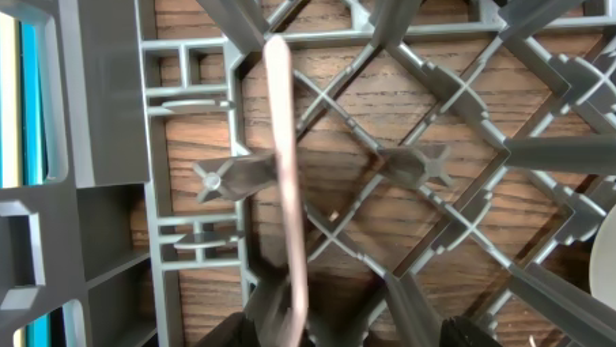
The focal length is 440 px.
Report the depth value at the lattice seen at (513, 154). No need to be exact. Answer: 17 centimeters
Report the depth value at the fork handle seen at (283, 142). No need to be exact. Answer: 16 centimeters
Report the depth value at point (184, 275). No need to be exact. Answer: 20 centimeters
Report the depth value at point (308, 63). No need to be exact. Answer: 19 centimeters
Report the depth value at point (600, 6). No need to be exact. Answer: 17 centimeters
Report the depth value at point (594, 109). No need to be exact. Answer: 17 centimeters
